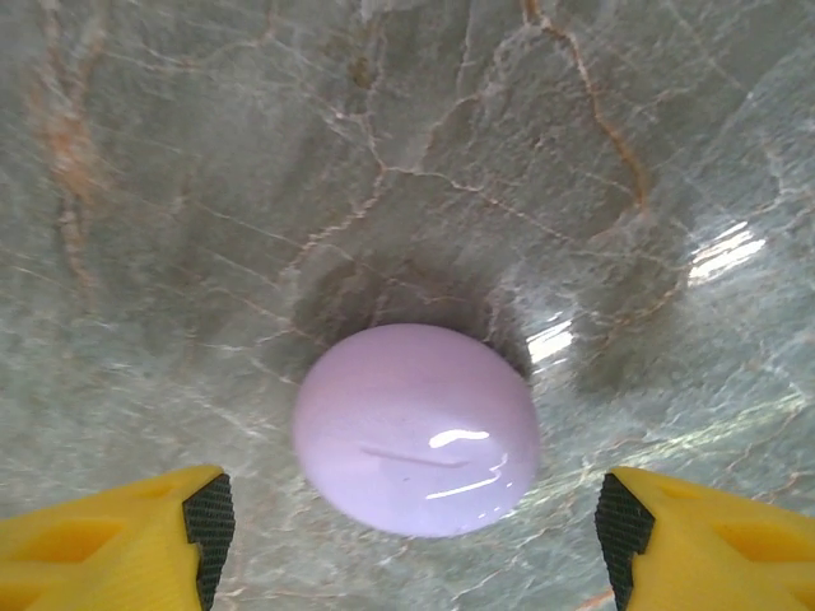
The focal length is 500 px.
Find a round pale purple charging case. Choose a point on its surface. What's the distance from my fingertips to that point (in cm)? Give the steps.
Where the fingertips would meet: at (414, 488), depth ≈ 9.3 cm
Round pale purple charging case: at (417, 439), depth ≈ 8.8 cm
Forward = object depth − fingertip depth = 8.8 − 9.3 = -0.5 cm
Right of the fingertips ≈ 0.0 cm
Down from the fingertips ≈ -1.1 cm
Total distance = √(forward² + right² + down²) = √((-0.5)² + 0.0² + (-1.1)²) = 1.2 cm
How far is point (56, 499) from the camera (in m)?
0.152
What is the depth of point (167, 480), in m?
0.082
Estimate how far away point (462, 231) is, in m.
0.089
